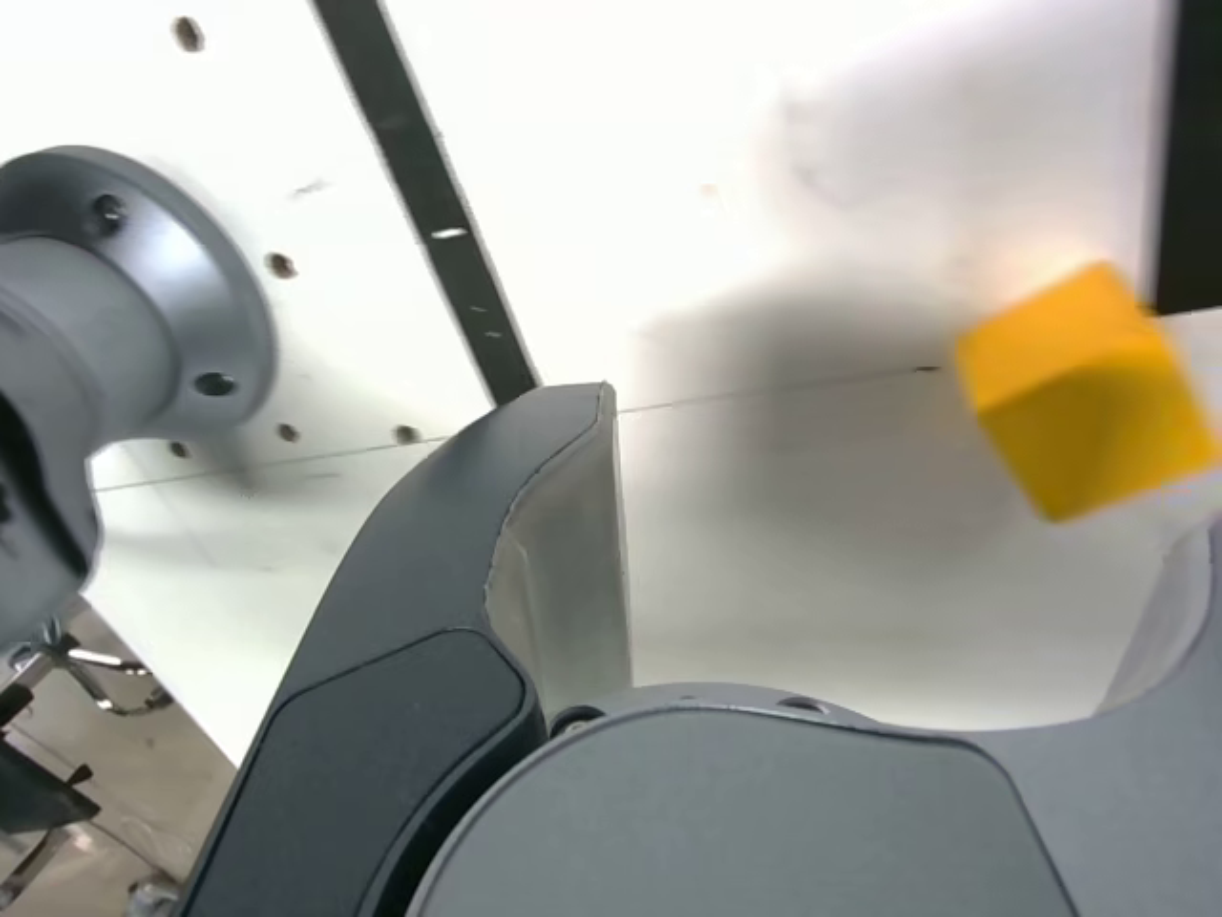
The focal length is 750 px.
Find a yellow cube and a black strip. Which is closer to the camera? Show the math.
Yellow cube: at (1075, 383), depth ≈ 16.3 cm
Black strip: at (375, 67), depth ≈ 19.9 cm
Comparison: 16.3 < 19.9
Closer: yellow cube
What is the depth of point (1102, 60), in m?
0.162
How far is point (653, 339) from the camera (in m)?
0.226
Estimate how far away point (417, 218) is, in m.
0.221
